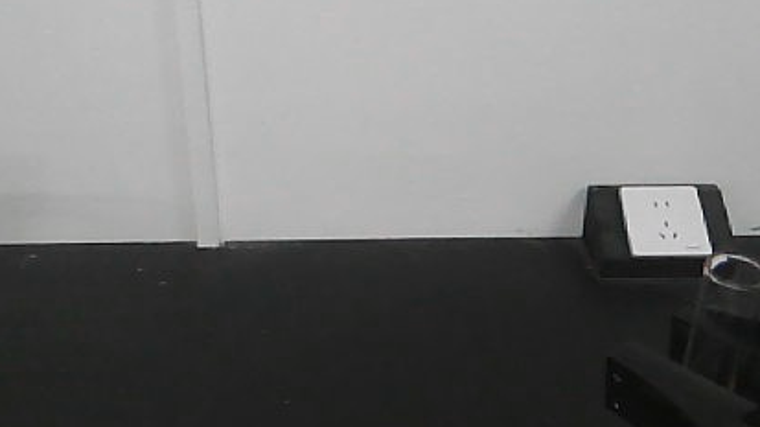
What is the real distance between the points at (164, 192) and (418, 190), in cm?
28.8
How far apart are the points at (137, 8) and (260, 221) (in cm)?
27.6
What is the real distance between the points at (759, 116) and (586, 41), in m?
0.226
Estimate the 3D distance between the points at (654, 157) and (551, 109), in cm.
13.4
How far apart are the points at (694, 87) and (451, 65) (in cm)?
26.8
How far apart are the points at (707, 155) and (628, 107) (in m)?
0.116
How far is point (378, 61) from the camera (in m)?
0.966
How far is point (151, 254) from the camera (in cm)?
101.9
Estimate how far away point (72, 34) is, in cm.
95.0
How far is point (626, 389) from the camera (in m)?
0.284
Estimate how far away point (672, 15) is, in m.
0.953
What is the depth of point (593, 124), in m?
0.998
